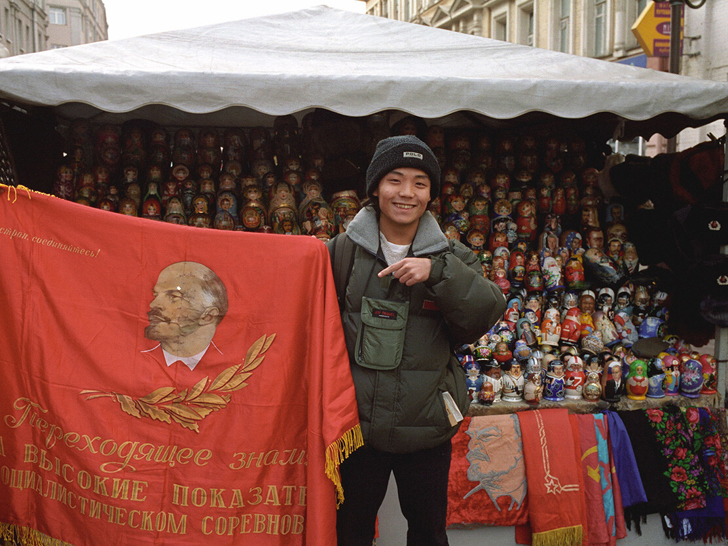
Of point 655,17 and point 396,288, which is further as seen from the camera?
point 655,17

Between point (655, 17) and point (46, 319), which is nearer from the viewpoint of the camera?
point (46, 319)

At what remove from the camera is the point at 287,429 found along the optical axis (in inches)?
87.4

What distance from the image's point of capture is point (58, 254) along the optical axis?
225 cm

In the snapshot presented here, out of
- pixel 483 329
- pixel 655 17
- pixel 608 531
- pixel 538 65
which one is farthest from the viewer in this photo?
pixel 655 17

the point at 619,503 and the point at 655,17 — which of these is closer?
the point at 619,503

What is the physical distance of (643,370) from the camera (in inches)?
139

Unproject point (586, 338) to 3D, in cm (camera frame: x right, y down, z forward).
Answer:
(135, 40, 374)

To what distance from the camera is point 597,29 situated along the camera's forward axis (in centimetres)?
1623

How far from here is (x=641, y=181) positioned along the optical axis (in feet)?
13.8

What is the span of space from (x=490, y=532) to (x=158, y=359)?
6.28 ft

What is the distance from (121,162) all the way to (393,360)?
280 cm

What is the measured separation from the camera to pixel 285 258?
2.21 meters

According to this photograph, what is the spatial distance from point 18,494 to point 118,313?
0.76m

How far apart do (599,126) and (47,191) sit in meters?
3.86

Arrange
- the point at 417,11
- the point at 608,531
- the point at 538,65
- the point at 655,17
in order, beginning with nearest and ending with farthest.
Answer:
the point at 608,531 → the point at 538,65 → the point at 655,17 → the point at 417,11

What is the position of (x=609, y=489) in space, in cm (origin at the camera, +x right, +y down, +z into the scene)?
(125, 110, 316)

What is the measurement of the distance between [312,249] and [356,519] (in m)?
0.95

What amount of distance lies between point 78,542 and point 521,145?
11.5 feet

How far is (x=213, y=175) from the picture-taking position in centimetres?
404

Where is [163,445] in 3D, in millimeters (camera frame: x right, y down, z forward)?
(-721, 622, 2203)

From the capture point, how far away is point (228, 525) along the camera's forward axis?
7.16 ft

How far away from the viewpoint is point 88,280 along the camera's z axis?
88.4 inches
